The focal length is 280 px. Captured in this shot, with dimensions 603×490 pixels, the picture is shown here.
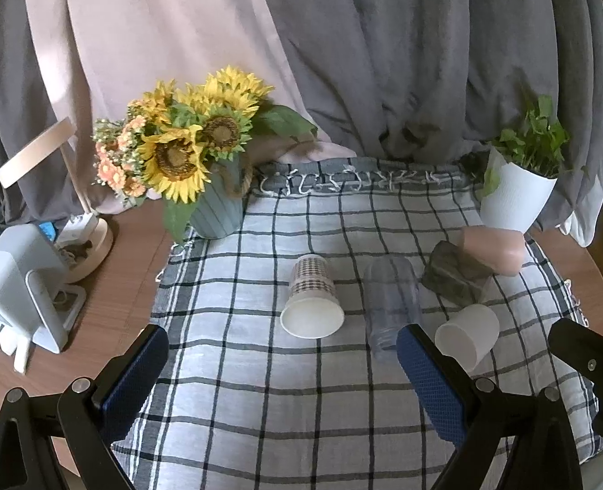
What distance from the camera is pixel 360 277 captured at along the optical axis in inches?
15.66

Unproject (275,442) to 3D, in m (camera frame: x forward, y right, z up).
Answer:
(0.244, -0.024, -0.212)

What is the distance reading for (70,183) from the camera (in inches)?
21.88

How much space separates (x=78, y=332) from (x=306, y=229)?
0.444m

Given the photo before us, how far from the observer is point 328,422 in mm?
258

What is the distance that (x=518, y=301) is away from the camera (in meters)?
0.333

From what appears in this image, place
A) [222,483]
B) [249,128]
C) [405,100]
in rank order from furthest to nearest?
1. [405,100]
2. [249,128]
3. [222,483]

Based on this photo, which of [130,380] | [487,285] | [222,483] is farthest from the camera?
[487,285]

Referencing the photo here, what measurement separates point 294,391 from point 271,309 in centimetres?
11.9

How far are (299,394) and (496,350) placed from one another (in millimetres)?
268

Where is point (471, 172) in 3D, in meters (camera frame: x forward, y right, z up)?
(0.506, 0.369, 0.156)

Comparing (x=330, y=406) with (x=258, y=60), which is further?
(x=258, y=60)

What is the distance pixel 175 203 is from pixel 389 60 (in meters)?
0.413

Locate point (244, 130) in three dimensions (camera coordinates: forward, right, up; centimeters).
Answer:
(30.3, -6.5, 13.4)

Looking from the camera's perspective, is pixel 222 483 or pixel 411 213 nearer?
pixel 222 483

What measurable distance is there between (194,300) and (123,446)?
0.242 metres

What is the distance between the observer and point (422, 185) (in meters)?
0.538

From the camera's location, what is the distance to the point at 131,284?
41.8 centimetres

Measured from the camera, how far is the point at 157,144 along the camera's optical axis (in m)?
0.274

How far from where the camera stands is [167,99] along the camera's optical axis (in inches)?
12.05

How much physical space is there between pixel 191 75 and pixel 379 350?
52.8 cm

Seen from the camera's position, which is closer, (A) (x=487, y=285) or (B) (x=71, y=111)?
(A) (x=487, y=285)

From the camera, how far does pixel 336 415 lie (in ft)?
0.865
